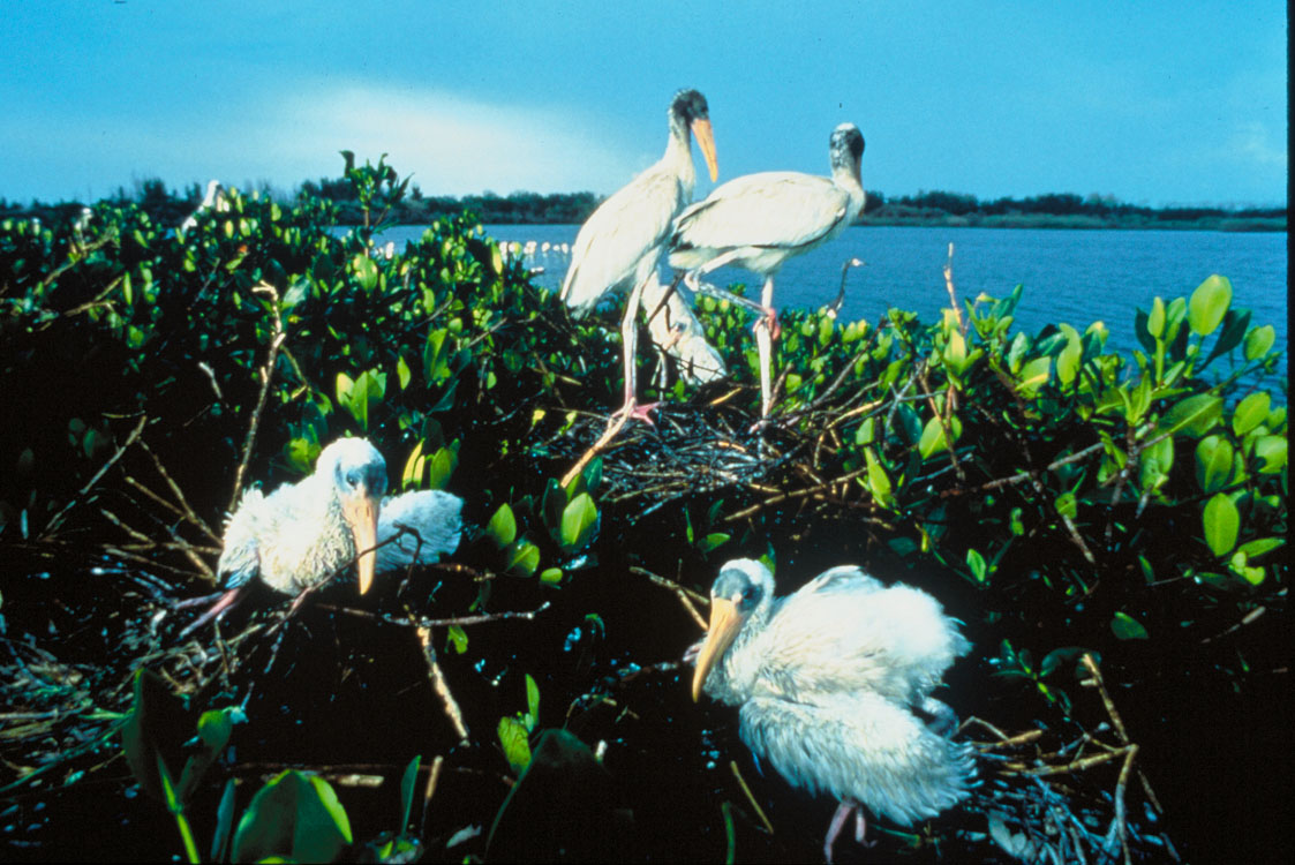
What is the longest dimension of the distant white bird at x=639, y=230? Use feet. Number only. 3.3
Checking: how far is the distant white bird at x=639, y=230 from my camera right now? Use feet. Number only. 6.7
